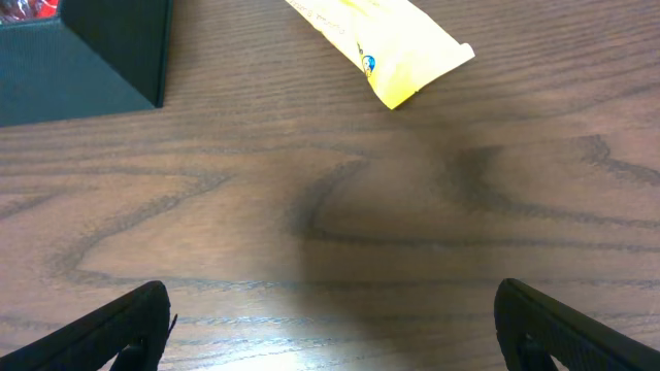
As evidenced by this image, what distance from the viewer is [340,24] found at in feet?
0.675

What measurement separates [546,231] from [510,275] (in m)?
0.031

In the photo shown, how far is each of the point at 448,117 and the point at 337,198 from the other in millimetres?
83

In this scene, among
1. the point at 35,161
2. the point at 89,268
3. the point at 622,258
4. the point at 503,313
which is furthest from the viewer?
the point at 35,161

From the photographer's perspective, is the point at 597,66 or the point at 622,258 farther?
the point at 597,66

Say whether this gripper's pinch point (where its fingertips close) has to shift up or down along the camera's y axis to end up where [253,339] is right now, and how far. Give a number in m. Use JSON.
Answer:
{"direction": "down", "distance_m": 0.046}

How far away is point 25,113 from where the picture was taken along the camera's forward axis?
21.4 cm

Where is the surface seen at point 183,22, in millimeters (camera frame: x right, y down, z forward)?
(-104, -117, 241)

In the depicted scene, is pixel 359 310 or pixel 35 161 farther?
pixel 35 161

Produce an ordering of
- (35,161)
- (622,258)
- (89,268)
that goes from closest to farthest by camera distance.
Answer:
(622,258) → (89,268) → (35,161)

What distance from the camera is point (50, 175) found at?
0.211 metres

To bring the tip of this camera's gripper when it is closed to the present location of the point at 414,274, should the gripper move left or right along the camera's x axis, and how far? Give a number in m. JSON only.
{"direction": "right", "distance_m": 0.046}

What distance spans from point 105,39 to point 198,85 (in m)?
0.059

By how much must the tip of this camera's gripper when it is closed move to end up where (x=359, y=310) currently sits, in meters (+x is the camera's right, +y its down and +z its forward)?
(0.017, 0.031, 0.078)

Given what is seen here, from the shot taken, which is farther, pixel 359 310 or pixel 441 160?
pixel 441 160

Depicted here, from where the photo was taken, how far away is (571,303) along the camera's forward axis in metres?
0.165

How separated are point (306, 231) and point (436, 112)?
0.105 meters

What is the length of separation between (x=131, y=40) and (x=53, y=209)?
11.4cm

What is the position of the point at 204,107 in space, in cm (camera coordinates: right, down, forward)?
(-7.9, -5.0, 21.7)

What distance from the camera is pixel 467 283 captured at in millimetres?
172

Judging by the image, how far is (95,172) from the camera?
20.9 centimetres

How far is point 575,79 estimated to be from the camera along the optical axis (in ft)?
0.661

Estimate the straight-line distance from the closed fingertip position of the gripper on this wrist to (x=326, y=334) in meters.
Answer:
0.087

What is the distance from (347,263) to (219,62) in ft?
0.519

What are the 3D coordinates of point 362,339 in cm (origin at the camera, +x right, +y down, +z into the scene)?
(1.8, 7.9, 16.9)

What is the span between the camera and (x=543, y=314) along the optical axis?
0.071 metres

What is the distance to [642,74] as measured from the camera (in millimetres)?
199
